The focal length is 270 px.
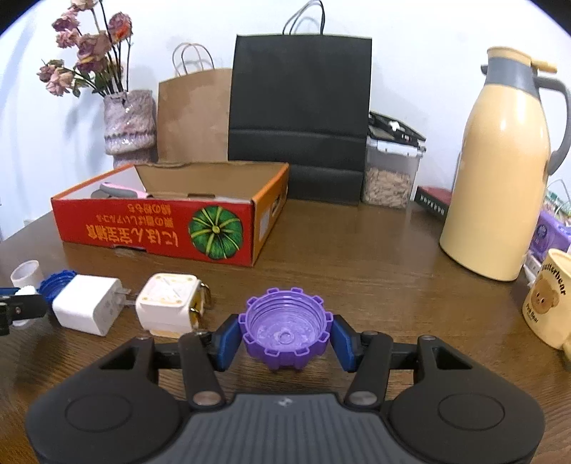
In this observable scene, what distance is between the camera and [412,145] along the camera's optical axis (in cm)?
41.0

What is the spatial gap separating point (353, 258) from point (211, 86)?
44.9 cm

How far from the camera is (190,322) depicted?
170 millimetres

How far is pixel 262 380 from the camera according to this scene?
0.156 metres

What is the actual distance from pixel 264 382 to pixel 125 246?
24.7 centimetres

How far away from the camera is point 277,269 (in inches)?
10.73

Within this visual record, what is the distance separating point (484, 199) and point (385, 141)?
0.221m

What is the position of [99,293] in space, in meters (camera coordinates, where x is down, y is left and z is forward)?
(0.028, 0.149, 0.172)

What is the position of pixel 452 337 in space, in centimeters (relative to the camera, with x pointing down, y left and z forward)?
(6.9, -14.3, 18.9)

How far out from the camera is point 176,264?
0.883 feet

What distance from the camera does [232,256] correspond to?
0.267 m

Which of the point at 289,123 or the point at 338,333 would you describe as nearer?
the point at 338,333

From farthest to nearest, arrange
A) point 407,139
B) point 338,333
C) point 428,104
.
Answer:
point 428,104
point 407,139
point 338,333

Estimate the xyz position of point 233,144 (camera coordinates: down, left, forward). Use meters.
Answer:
(-0.211, 0.099, 0.456)

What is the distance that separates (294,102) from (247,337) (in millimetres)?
420

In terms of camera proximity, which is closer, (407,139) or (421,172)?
(407,139)

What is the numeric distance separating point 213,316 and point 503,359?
0.255 m

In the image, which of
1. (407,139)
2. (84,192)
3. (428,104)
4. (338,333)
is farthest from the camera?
(428,104)

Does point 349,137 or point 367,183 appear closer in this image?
point 349,137

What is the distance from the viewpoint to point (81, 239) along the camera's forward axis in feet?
0.958

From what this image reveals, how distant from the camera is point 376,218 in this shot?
42.2 centimetres

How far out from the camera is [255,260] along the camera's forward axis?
28.2cm

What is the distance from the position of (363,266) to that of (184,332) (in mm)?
199
